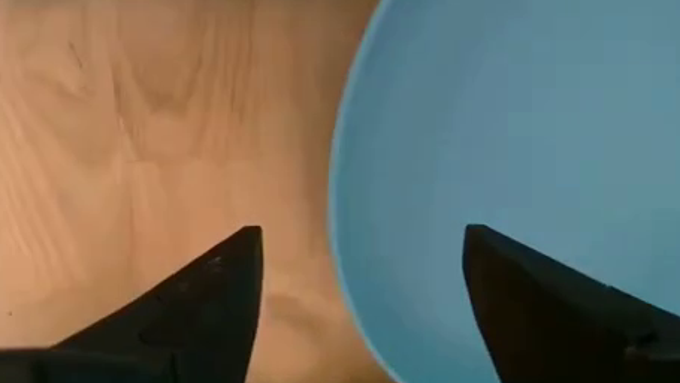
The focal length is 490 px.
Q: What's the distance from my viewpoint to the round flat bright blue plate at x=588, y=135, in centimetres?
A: Approximately 20 cm.
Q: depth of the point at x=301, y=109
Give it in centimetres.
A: I'd say 17 cm.
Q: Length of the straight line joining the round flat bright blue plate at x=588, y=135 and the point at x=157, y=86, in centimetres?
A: Roughly 17 cm in a straight line.
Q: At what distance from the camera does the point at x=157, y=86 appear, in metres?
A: It's 0.15 m away.
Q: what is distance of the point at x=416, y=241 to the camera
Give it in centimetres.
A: Depth: 19 cm.
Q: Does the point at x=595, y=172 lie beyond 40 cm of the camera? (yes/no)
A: no
